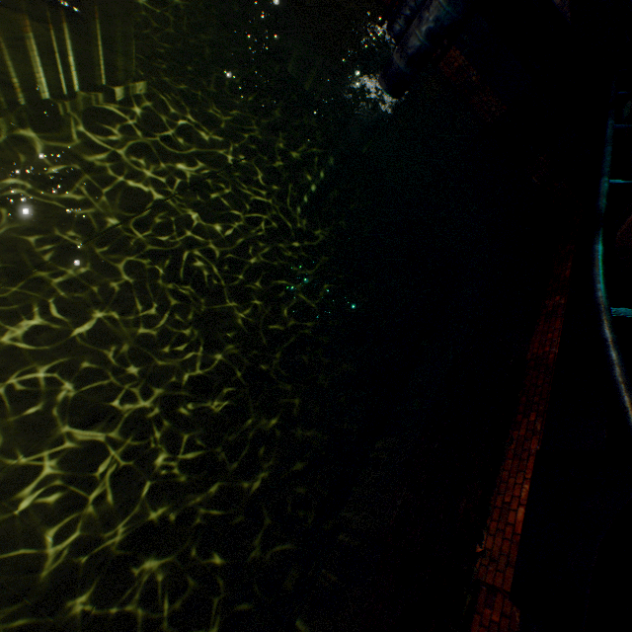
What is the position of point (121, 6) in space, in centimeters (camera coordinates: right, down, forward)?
(-370, -590, 602)

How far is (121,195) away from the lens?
711 centimetres

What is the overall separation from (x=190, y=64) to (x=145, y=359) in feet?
29.2

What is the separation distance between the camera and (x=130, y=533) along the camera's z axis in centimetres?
536

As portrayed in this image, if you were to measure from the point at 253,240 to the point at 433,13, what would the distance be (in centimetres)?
582

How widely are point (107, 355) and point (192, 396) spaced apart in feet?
5.96

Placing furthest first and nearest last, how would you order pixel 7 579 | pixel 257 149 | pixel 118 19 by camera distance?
pixel 257 149
pixel 118 19
pixel 7 579

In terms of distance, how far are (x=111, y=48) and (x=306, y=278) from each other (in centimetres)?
644

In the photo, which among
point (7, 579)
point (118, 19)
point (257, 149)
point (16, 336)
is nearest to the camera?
point (7, 579)

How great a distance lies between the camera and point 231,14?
9.79 meters

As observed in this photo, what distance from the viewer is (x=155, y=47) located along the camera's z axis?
29.6ft

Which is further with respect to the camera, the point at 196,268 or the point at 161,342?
the point at 196,268

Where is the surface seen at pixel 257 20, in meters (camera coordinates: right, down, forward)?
(-1.83, -9.22, 9.85)

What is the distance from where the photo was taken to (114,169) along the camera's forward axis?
7105 mm

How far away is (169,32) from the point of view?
9.44 m

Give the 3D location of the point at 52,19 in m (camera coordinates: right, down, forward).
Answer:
(-4.47, -5.04, 5.36)

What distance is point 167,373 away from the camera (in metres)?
6.59

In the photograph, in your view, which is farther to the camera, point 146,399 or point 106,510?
point 146,399

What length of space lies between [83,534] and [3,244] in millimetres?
5285

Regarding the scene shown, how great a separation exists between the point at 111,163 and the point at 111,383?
4860 mm

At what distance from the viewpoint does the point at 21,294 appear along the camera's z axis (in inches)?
227

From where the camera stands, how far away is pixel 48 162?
250 inches
